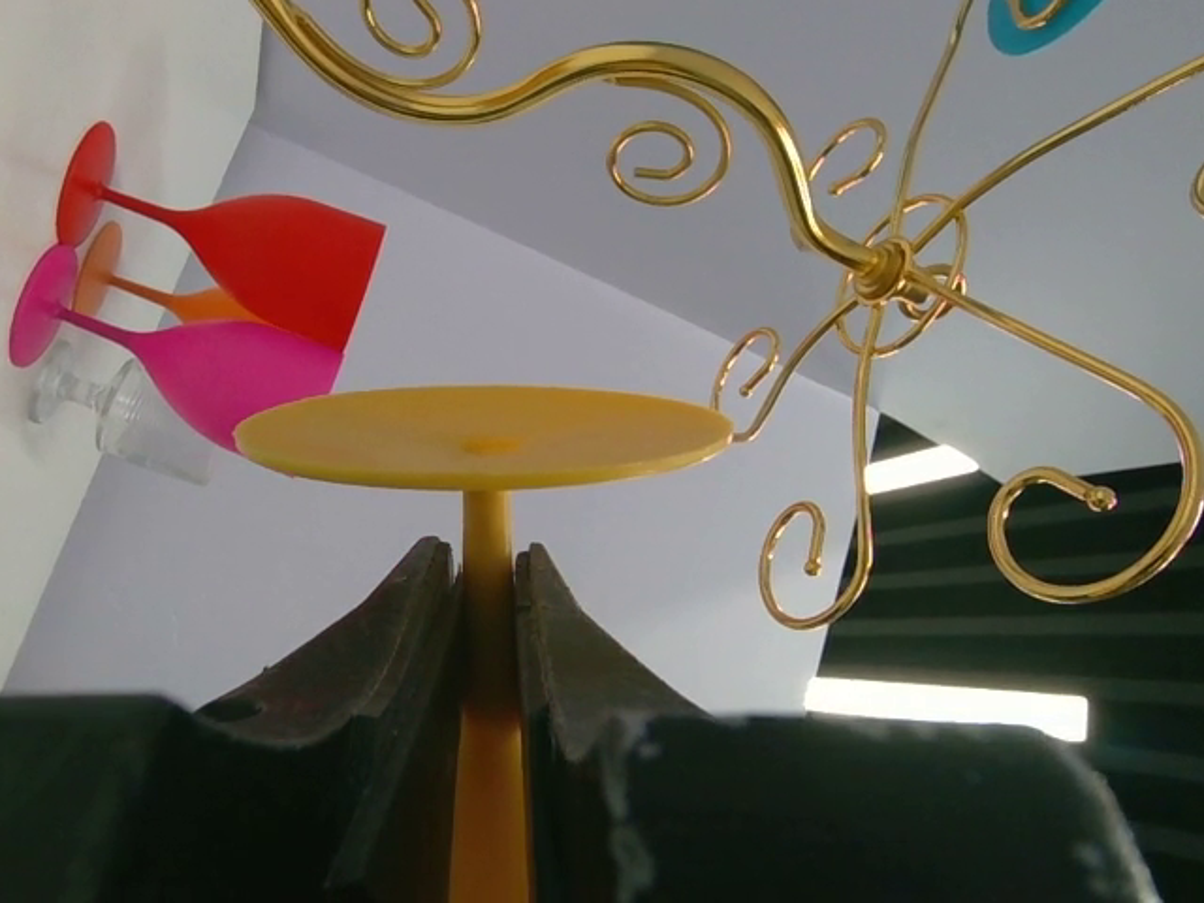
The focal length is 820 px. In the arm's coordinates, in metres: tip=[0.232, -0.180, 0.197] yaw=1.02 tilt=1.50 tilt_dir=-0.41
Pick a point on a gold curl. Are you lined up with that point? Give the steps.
Gold curl: pixel (655, 85)
Where the gripper would land if lowered vertically: left of the picture
Error right in the picture ≈ 0.052 m
Error up in the picture ≈ -0.142 m
Picture right, in the arm's axes = (cos(yaw), sin(yaw)) = (cos(1.02), sin(1.02)) = (0.523, 0.852)
Picture up, in the arm's axes = (-sin(yaw), cos(yaw)) = (-0.852, 0.523)
Move = error right * picture right + error up * picture up = 0.052 * (0.523, 0.852) + (-0.142) * (-0.852, 0.523) = (0.148, -0.030) m
Target = tip + move = (0.232, -0.180) + (0.148, -0.030) = (0.380, -0.210) m
Distance to move = sqrt(0.148^2 + (-0.030)^2) = 0.151 m
Lined up (within 0.02 m)? 0.151 >= 0.02, so no
